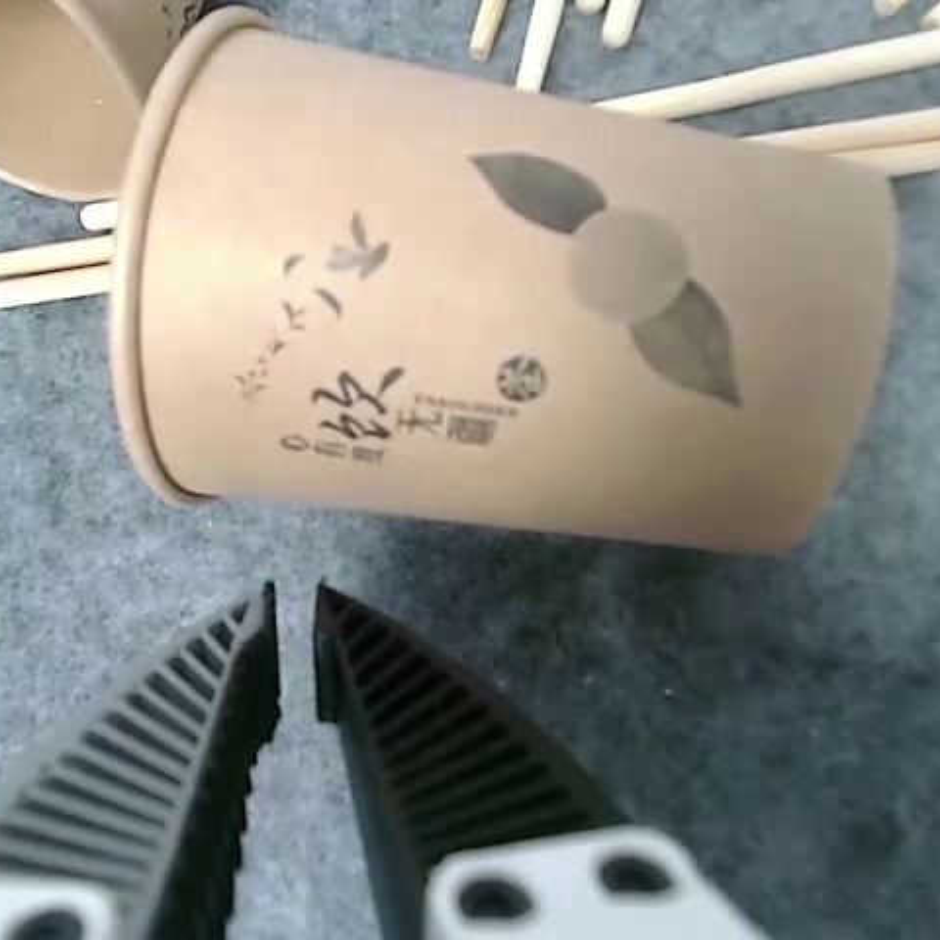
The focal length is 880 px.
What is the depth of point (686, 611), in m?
0.137
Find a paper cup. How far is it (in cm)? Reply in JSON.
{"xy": [510, 333], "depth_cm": 9.1}
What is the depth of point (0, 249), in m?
0.189
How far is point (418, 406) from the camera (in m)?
0.095
